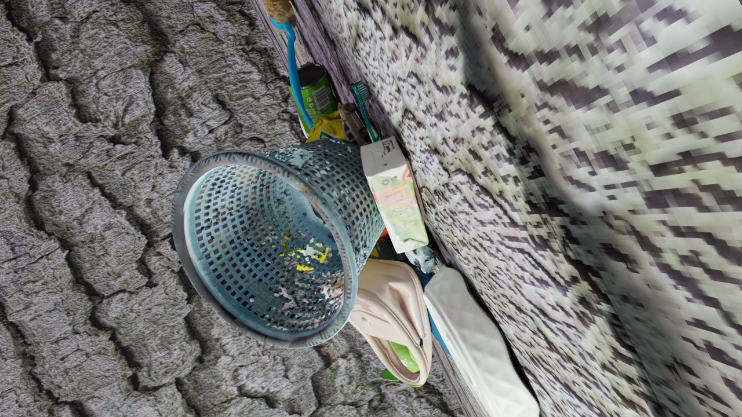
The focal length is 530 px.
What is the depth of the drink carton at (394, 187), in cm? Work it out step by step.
Edge pixels: (375, 142), (414, 249)
True size ≈ 12.1 cm
Apparent size = √((414 - 375)² + (249 - 142)²) = 114 px
Depth = focal length · true size / apparent size = 530 · 12.1 / 114 = 56.3 cm
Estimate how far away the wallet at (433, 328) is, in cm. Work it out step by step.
Edge pixels: (422, 272), (446, 353)
True size ≈ 13.4 cm
Apparent size = √((446 - 422)² + (353 - 272)²) = 84 px
Depth = focal length · true size / apparent size = 530 · 13.4 / 84 = 84.5 cm
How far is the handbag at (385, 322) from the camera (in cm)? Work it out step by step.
Edge pixels: (388, 259), (409, 385)
True size ≈ 21.5 cm
Apparent size = √((409 - 388)² + (385 - 259)²) = 128 px
Depth = focal length · true size / apparent size = 530 · 21.5 / 128 = 89.0 cm
